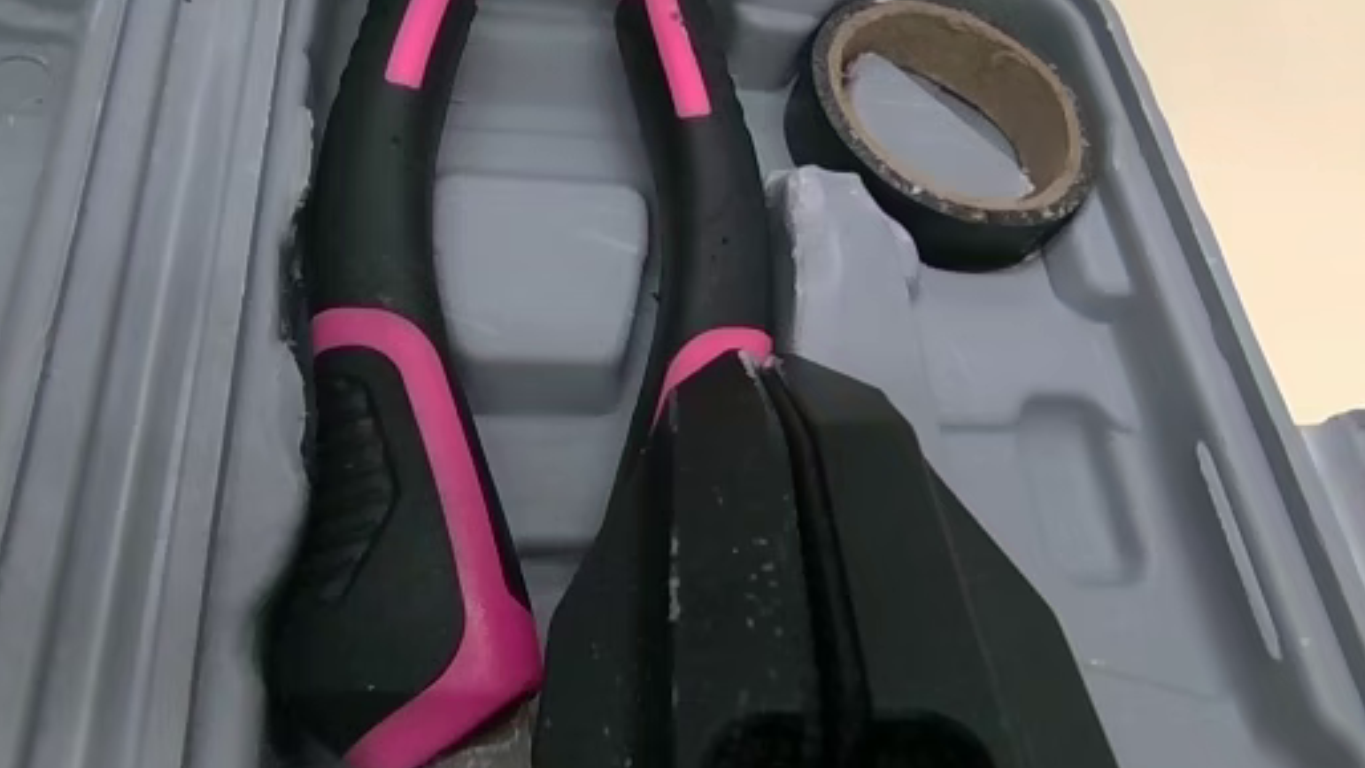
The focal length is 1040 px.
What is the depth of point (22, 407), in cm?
8.8
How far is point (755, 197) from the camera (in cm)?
12.1
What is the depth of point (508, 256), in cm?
12.1
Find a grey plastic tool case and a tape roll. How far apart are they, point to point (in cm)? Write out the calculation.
Grey plastic tool case: at (80, 86), depth: about 10.4 cm
Tape roll: at (965, 232), depth: about 13.1 cm
Offset in the image plane: about 9.8 cm
Depth offset = 13.1 - 10.4 = 2.7 cm
Total distance = sqrt(offset in the image plane^2 + depth offset^2) = sqrt(9.8^2 + 2.7^2) = 10.2 cm
